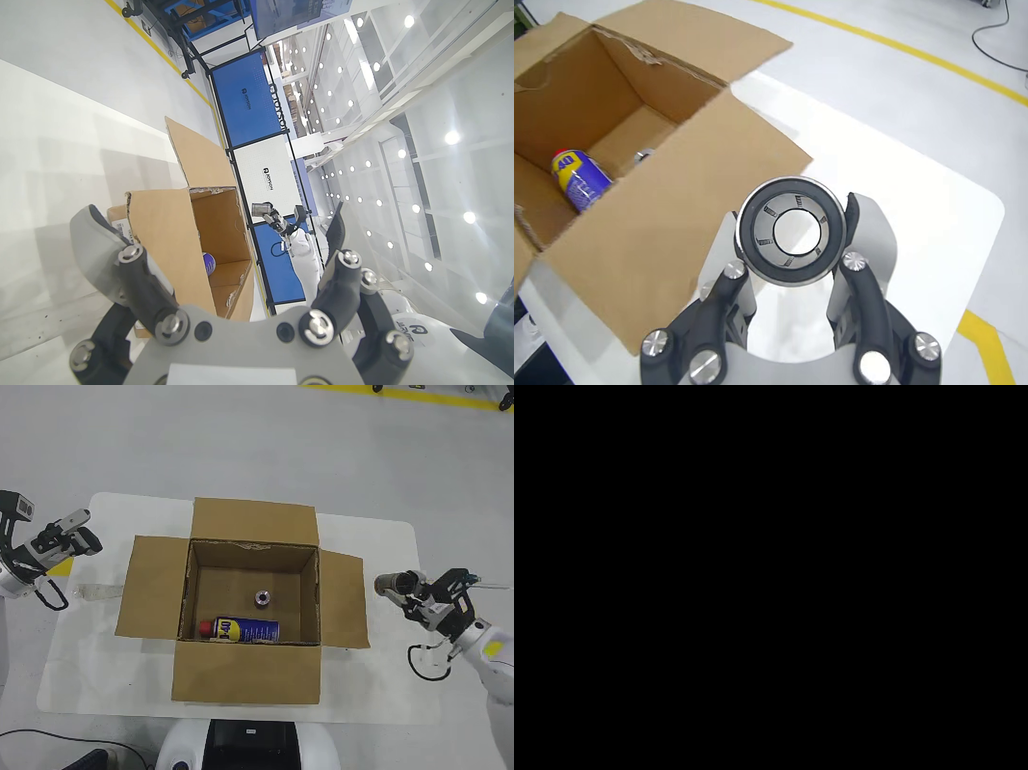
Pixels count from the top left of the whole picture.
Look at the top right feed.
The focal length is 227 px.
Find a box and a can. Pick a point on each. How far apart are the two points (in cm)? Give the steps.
Box: pixel (647, 199), depth ≈ 19.6 cm
Can: pixel (579, 179), depth ≈ 30.8 cm
Gap across the image ≈ 18.2 cm
Depth gap = 30.8 − 19.6 = 11.2 cm
Distance = √(gap across the image² + depth gap²) = √(18.2² + 11.2²) = 21.4 cm
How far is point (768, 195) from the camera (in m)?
0.103
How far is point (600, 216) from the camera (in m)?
0.188
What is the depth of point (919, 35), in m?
1.598
